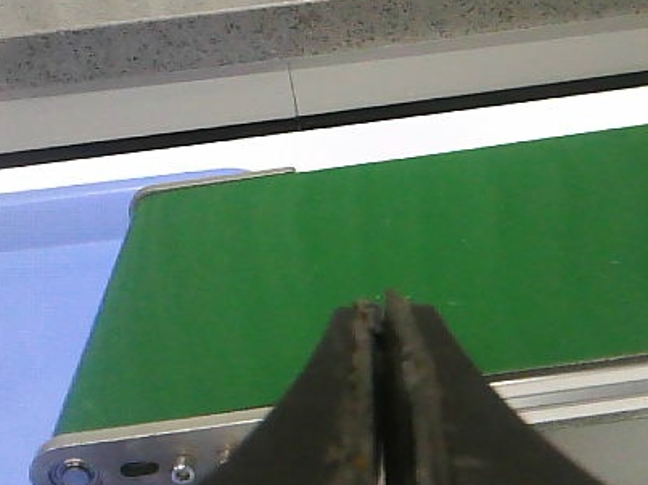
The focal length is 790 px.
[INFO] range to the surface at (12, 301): 0.432 m
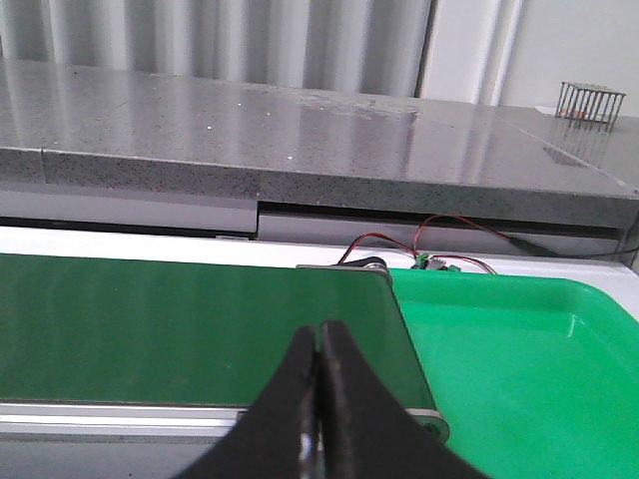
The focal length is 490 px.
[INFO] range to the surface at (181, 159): 0.537 m
